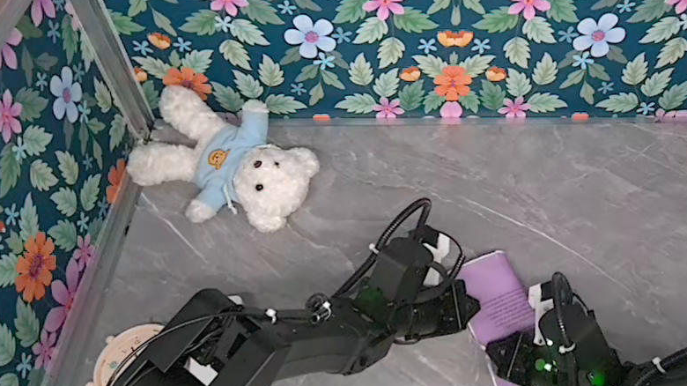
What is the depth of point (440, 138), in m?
1.214
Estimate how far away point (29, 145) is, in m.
0.934
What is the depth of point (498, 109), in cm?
124.6
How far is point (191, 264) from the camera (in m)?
1.038
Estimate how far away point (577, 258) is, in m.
1.036
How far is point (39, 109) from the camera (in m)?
0.959
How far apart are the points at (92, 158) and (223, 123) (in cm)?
23.4
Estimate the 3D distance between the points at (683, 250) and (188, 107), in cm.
85.8
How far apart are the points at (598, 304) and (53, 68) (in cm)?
91.2
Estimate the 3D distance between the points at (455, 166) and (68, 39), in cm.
67.2
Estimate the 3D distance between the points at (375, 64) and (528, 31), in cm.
27.8
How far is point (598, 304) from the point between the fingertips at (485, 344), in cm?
18.7
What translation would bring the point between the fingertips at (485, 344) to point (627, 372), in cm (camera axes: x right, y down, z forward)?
14.1, -1.8, -20.1
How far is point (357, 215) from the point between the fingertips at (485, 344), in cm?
30.2
